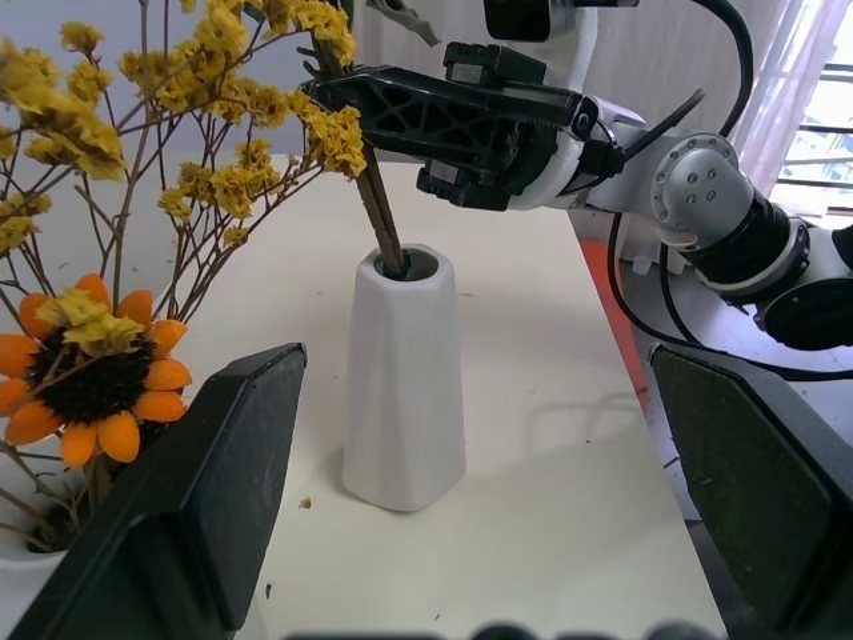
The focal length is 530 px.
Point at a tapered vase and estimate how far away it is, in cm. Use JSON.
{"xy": [404, 387], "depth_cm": 25.7}
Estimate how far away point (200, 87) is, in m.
0.169
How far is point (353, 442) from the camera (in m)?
0.280
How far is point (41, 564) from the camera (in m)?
0.167
